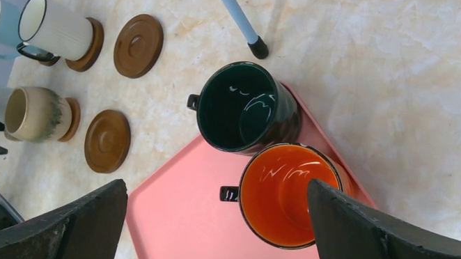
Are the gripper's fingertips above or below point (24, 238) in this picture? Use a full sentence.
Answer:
The gripper's fingertips appear above point (24, 238) in the picture.
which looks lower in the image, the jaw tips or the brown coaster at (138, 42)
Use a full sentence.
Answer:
The jaw tips are lower in the image.
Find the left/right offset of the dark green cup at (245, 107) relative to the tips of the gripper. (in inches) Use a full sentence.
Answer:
Taken left-right from the claw, the dark green cup at (245, 107) is located 1.2 inches to the right.
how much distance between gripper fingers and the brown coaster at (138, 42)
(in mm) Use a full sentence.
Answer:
From the end effector fingertips to the brown coaster at (138, 42) it is 429 millimeters.
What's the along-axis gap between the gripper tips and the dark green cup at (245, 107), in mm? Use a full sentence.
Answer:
The forward distance from the fingertips along the approach axis to the dark green cup at (245, 107) is 187 millimeters.
